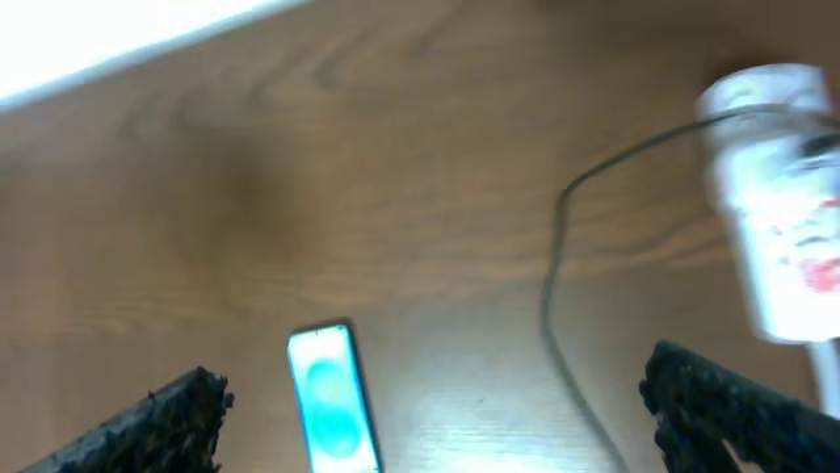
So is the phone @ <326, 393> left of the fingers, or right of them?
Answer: left
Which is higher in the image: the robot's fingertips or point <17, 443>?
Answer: the robot's fingertips
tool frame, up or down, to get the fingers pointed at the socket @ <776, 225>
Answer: down
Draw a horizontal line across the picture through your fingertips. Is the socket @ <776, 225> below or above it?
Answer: above
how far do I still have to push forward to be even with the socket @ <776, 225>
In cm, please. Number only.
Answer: 22.0
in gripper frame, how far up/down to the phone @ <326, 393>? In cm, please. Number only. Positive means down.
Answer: 25.9
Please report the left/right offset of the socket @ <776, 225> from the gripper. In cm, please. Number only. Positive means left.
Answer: -26.8
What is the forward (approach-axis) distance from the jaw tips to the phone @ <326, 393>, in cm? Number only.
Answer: 25.7
